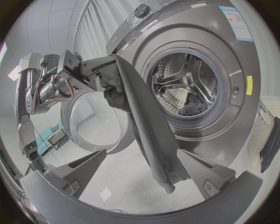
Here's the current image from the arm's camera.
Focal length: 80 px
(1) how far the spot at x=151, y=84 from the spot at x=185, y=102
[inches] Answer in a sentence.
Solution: The spot at x=185, y=102 lies at a distance from the spot at x=151, y=84 of about 14.1in.
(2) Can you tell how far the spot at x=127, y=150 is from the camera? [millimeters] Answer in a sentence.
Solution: From where the picture was taken, the spot at x=127, y=150 is about 708mm away.
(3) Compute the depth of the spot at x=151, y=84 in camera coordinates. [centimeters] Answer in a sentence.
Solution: The z-distance from the camera to the spot at x=151, y=84 is 37.3cm.
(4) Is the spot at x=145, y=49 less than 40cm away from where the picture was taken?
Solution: yes
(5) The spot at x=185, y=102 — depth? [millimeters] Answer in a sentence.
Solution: The z-distance from the camera to the spot at x=185, y=102 is 552mm.
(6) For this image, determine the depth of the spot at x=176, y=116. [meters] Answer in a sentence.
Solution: Seen from the camera, the spot at x=176, y=116 lies at a depth of 0.381m.
